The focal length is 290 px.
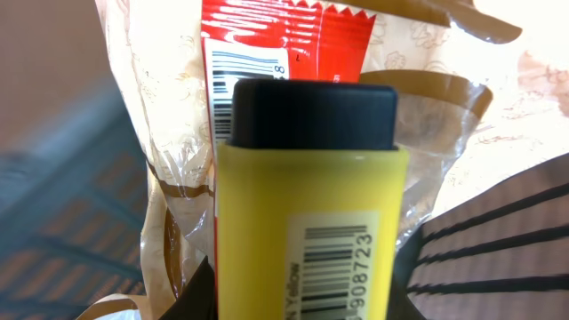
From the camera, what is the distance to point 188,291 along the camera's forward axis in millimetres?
64

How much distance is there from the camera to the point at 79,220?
6.71 inches

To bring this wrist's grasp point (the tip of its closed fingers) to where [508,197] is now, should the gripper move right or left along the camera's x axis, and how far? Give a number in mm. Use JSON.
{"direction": "right", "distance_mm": 192}

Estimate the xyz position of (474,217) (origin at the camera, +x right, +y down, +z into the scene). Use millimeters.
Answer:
(182, 54, 277)

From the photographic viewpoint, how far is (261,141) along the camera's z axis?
53 millimetres

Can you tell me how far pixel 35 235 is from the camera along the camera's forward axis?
0.150 meters

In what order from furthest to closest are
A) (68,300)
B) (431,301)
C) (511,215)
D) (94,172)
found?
(431,301) → (511,215) → (68,300) → (94,172)

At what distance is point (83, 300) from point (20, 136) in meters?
0.140

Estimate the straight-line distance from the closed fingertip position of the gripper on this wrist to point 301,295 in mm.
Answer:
43

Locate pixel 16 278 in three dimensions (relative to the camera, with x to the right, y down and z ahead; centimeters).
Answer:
(-14.5, 6.4, 15.5)

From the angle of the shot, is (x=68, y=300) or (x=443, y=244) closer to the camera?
(x=68, y=300)

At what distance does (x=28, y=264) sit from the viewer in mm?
156

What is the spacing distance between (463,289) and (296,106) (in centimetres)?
26.4

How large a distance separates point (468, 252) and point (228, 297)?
27.3 centimetres

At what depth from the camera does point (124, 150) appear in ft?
0.559

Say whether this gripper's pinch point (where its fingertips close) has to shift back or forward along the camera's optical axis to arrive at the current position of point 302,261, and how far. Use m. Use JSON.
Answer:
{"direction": "back", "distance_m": 0.042}

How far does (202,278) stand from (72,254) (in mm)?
161

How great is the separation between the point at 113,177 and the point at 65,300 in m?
0.098

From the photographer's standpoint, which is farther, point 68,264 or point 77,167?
point 68,264

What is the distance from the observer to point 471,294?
0.226m

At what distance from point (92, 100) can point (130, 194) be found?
70 mm

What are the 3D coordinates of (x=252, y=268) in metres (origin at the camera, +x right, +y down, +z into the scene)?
(-0.006, 0.020, 0.054)

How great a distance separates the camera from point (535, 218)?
21.0cm

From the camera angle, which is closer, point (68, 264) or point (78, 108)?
point (78, 108)

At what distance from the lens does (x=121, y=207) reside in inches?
7.61

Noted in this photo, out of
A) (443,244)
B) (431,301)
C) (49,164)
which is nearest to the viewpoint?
(49,164)

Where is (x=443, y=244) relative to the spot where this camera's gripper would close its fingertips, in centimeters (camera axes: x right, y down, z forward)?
(16.6, 5.3, 20.6)
